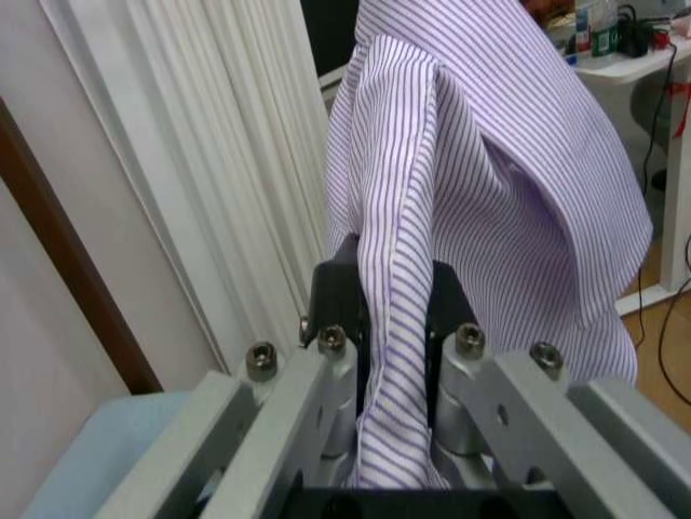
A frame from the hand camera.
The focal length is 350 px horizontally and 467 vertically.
Query: Check if the spot at pixel column 422, row 112 is closer to camera than the spot at pixel column 122, row 54. Write 1 for yes and 0 for no.
Result: 1
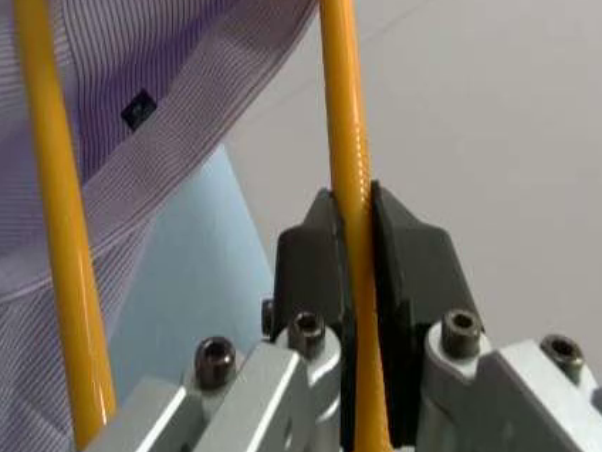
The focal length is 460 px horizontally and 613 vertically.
Query: Check if the spot at pixel column 63, row 172 is closer to camera than the spot at pixel column 572, row 20. Write 1 for yes and 0 for no.
Result: 1
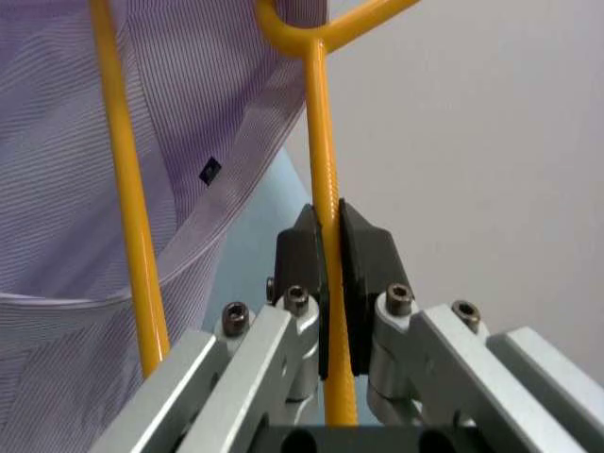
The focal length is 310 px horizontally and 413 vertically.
Query: Check if the spot at pixel column 273, row 133 is closer to camera than the spot at pixel column 321, row 112. Write 1 for yes and 0 for no.
Result: 0
